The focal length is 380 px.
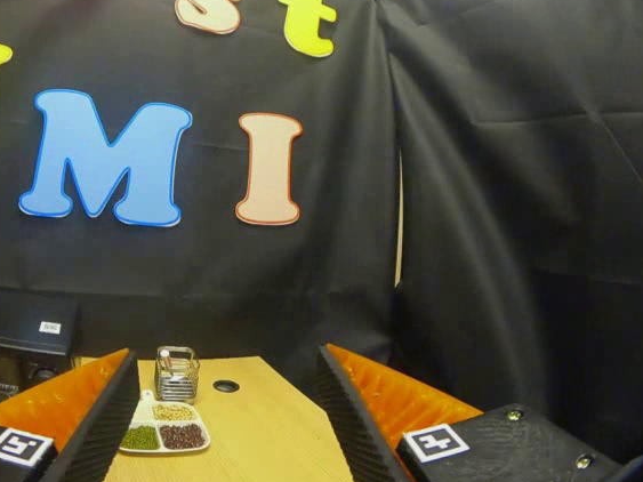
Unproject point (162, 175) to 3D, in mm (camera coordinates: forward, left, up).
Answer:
(658, 309, 145)

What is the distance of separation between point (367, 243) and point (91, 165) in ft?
2.287

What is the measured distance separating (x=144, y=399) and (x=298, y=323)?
43.7 centimetres

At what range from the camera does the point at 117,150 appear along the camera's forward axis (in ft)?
1.968

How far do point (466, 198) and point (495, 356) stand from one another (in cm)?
44.7

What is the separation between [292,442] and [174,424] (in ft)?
0.618

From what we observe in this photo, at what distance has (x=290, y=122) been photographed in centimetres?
83.7

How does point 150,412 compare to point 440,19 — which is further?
point 440,19

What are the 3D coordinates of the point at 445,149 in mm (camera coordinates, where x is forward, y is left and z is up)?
(939, -353, 267)

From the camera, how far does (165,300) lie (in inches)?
26.97

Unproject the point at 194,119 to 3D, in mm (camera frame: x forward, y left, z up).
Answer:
(695, 259, 290)

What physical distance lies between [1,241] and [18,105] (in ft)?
1.007

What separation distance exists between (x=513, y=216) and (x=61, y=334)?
0.925m

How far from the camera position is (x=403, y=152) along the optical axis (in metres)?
1.012

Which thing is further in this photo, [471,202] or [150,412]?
[471,202]

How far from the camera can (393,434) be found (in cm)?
9.5

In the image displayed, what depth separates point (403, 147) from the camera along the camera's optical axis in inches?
39.89

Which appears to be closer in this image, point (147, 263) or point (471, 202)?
point (147, 263)

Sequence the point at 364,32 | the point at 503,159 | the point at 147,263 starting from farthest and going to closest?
the point at 364,32 > the point at 503,159 > the point at 147,263

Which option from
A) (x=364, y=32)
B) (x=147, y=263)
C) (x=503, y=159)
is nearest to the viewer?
(x=147, y=263)

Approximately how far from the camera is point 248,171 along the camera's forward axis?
775mm

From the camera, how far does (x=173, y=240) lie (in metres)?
0.684

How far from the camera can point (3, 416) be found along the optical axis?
0.219ft
